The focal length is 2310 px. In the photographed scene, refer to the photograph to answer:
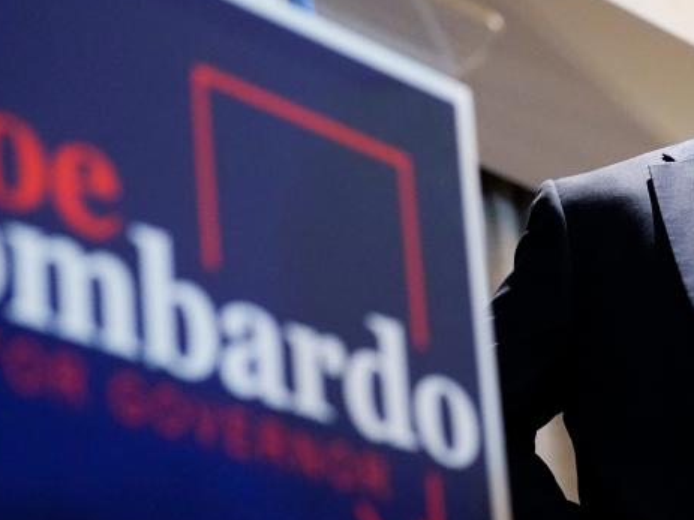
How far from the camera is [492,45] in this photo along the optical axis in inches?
159

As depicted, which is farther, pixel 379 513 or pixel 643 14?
pixel 643 14

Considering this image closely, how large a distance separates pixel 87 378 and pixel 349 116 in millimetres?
212

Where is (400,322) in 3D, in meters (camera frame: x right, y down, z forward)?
(0.03, 0.03, 1.12)

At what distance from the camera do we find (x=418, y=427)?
3.65ft

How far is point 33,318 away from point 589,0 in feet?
10.2

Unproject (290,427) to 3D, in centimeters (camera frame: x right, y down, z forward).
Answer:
(-3, 8, 106)

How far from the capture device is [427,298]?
3.73 feet

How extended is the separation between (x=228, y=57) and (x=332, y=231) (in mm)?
96

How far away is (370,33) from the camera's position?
130 centimetres

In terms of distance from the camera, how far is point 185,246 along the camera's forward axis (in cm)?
105

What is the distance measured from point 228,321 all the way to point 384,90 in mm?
162

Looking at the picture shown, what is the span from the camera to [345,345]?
43.2 inches

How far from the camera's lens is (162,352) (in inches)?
40.4

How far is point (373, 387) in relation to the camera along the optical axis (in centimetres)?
110

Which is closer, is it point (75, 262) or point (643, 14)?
point (75, 262)

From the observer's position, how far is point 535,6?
4.04 m

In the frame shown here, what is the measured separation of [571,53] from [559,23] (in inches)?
4.6

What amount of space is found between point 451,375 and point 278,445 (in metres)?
0.12

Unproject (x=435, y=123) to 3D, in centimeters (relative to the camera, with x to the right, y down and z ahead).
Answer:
(4, -7, 116)

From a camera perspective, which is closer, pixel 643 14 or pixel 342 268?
pixel 342 268
